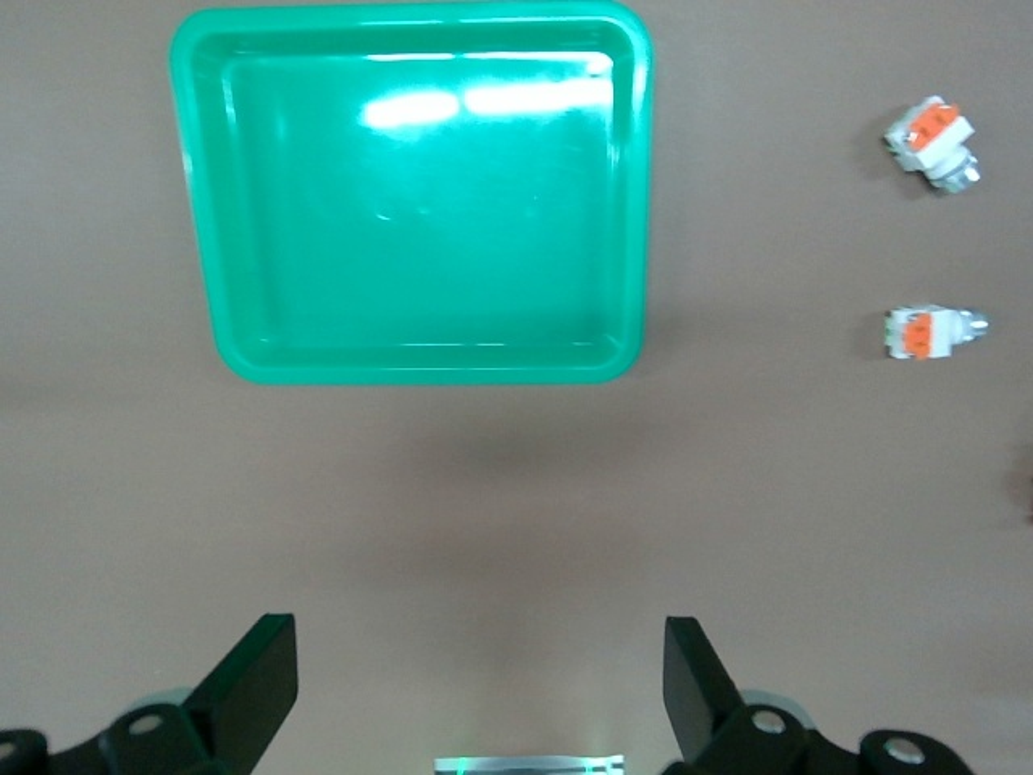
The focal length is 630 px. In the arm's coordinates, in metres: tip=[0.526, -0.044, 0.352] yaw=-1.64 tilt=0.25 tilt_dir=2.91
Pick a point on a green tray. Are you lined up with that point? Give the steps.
Green tray: pixel (417, 178)
Going straight down, the gripper lands at: (525, 326)
Gap right in the picture ≈ -0.080 m
Gap up in the picture ≈ 0.114 m
Picture right, in the arm's axes = (cos(yaw), sin(yaw)) = (cos(-1.64), sin(-1.64)) = (-0.069, -0.998)
Picture up, in the arm's axes = (-sin(yaw), cos(yaw)) = (0.998, -0.069)
Move = gap right * picture right + gap up * picture up = -0.080 * (-0.069, -0.998) + 0.114 * (0.998, -0.069) = (0.119, 0.072) m
New position = tip + move = (0.526, -0.044) + (0.119, 0.072) = (0.645, 0.028) m
Distance to move = sqrt(0.119^2 + 0.072^2) = 0.139 m
Lined up (within 0.02 m)? 0.139 >= 0.02, so no
